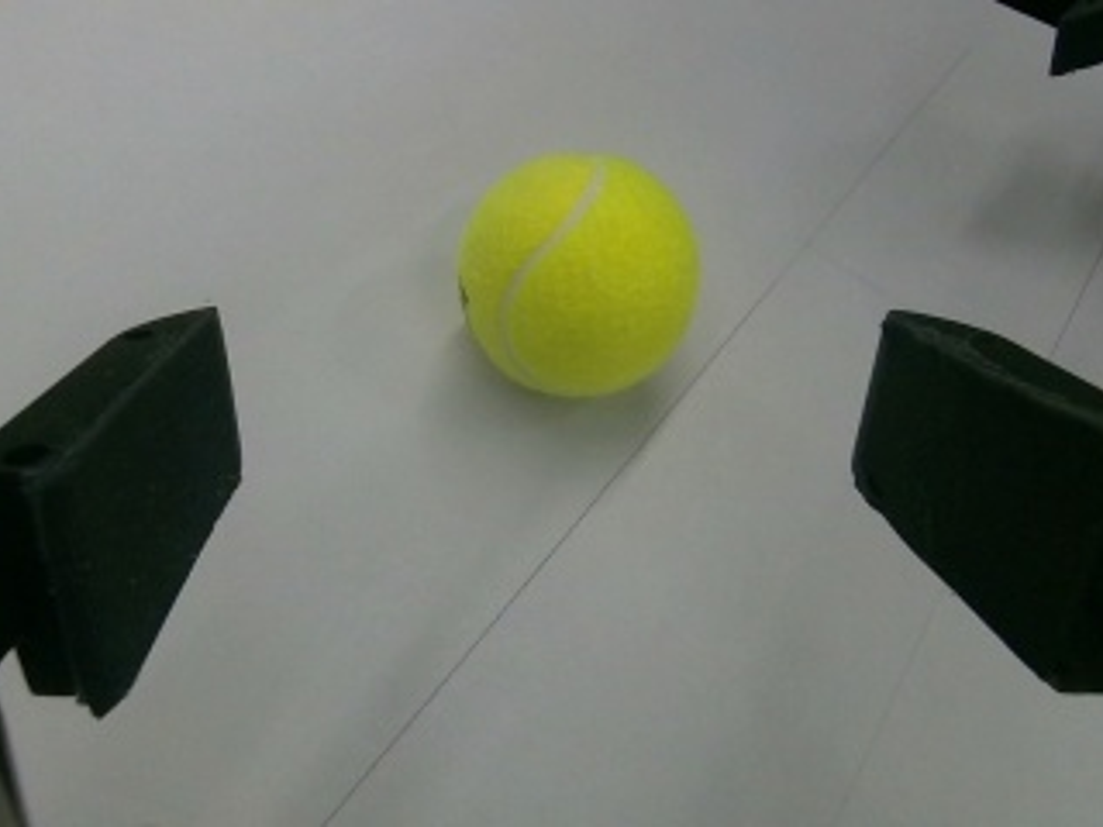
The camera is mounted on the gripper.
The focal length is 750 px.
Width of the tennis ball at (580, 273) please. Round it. 6 centimeters.
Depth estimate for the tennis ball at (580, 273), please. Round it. 18 centimeters.
